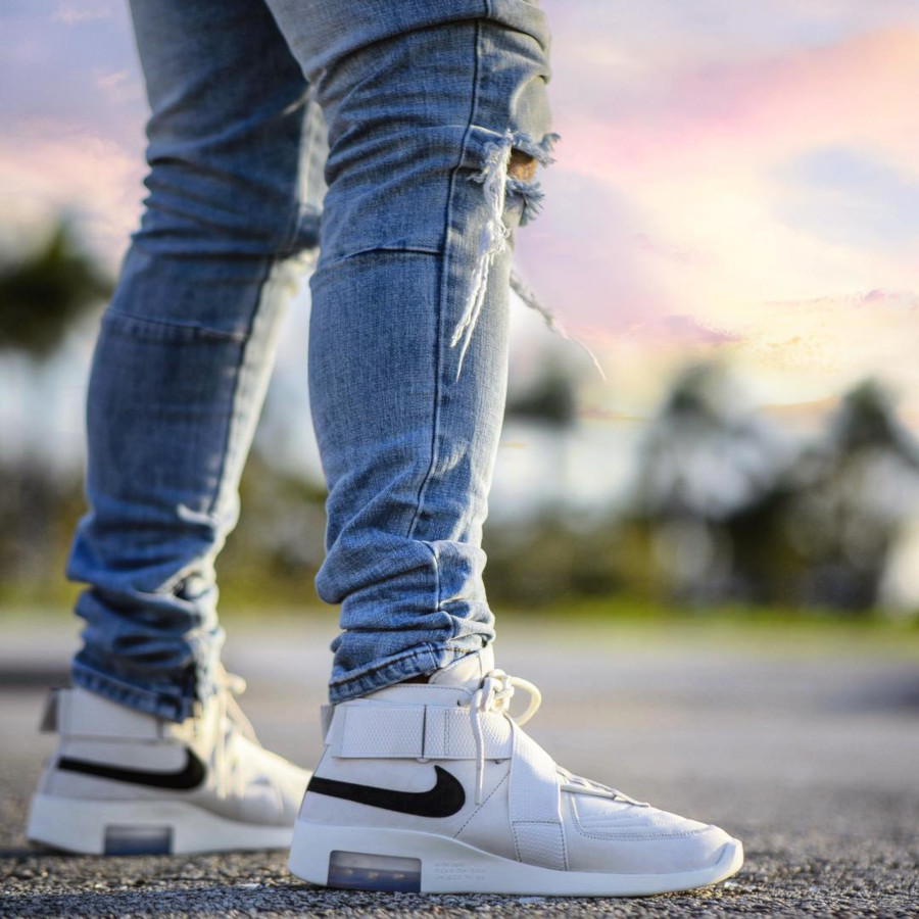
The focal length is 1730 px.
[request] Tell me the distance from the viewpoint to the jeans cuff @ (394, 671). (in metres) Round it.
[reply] 1.16
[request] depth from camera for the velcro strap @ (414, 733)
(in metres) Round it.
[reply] 1.16
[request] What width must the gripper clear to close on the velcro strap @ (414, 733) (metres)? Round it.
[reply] 0.03
